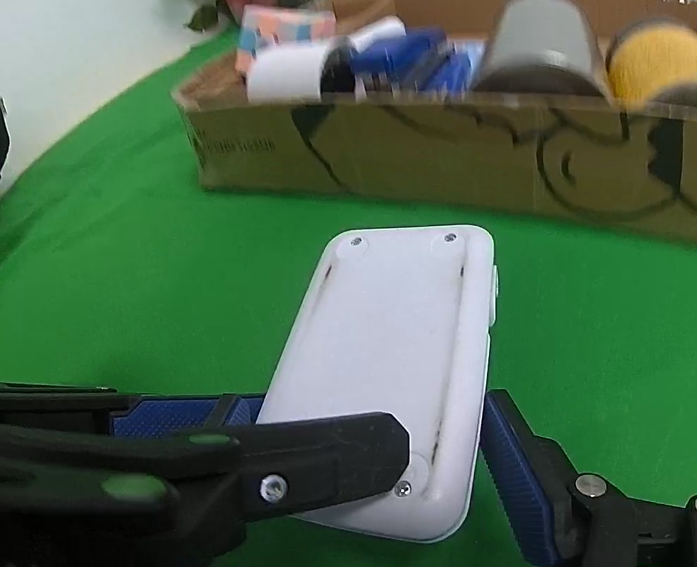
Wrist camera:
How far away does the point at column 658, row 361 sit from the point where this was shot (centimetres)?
15.1
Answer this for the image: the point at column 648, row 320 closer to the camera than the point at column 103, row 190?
yes
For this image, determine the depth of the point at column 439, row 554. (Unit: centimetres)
12.7
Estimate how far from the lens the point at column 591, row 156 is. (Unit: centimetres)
17.6
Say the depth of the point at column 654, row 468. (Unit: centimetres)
12.3
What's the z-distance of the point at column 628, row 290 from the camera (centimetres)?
17.9
